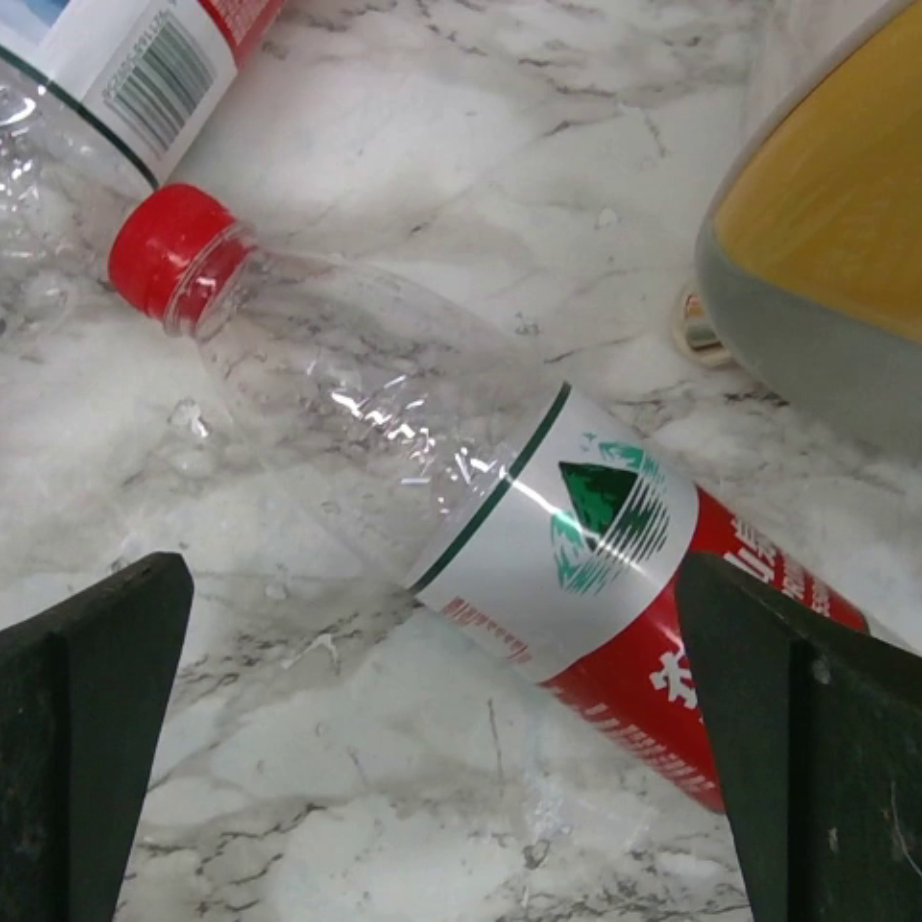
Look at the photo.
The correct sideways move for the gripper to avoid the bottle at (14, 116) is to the right.
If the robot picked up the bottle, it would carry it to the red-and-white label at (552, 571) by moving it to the right in the frame.
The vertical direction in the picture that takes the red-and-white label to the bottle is up.
